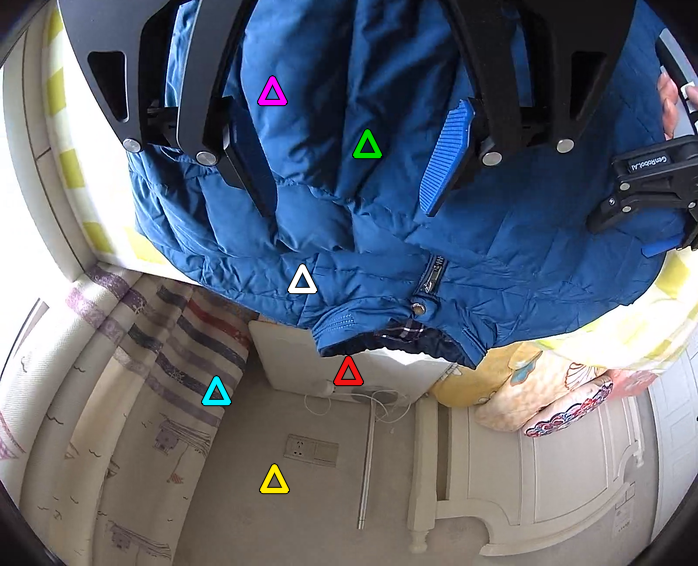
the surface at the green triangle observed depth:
11 cm
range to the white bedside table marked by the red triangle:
68 cm
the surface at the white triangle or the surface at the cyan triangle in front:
the surface at the white triangle
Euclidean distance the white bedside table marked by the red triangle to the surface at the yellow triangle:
44 cm
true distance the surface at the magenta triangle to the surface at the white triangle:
15 cm
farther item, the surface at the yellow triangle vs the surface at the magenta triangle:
the surface at the yellow triangle
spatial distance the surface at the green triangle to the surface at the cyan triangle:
66 cm
